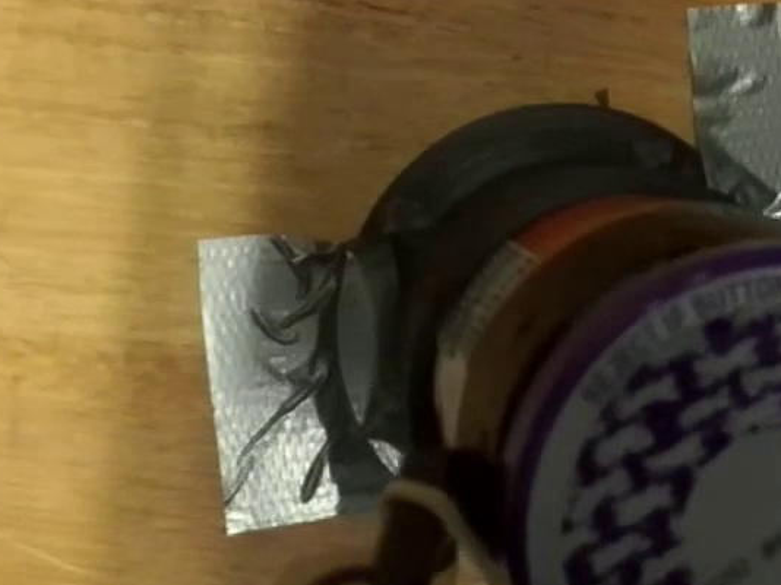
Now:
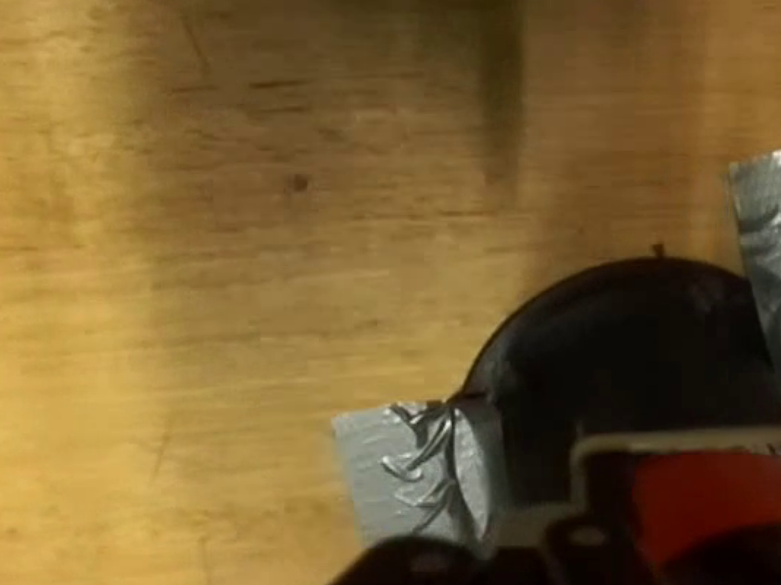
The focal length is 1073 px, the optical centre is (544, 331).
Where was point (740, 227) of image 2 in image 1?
[695, 87]
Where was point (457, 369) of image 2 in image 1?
[357, 204]
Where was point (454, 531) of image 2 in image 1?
[324, 421]
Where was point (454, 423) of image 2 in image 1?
[343, 271]
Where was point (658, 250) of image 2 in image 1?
[602, 99]
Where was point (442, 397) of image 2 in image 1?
[335, 237]
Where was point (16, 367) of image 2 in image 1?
out of view
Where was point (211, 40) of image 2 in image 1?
out of view
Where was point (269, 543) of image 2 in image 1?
[97, 400]
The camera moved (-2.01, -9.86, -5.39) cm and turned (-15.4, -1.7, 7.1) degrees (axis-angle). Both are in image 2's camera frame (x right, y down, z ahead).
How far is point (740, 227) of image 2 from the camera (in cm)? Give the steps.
Same point in image 1: (695, 87)
Lens distortion: small
Without the rotation = (695, 87) rotated by (15.4, 1.7, -7.1) degrees = (692, -268)
Parallax in y = -268 - 227 = -495 px
Pixels from centre = -268 - 331 = -599 px
Depth = (focal length * move down - pixels from centre * move ahead) / parallax = (1073 * (-9.86) - (-599) * (-5.39)) / (-495) = (-10579.78 - 3228.61) / (-495) = -13808.39 / (-495) = 27.9 cm
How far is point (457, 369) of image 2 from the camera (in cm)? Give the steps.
Same point in image 1: (357, 204)
Lens distortion: small
Without the rotation = (357, 204) rotated by (15.4, 1.7, -7.1) degrees = (344, -79)
Parallax in y = -79 - 369 = -448 px
Pixels from centre = -79 - 331 = -410 px
Depth = (focal length * move down - pixels from centre * move ahead) / parallax = (1073 * (-9.86) - (-410) * (-5.39)) / (-448) = (-10579.78 - 2209.9) / (-448) = -12789.68 / (-448) = 28.5 cm
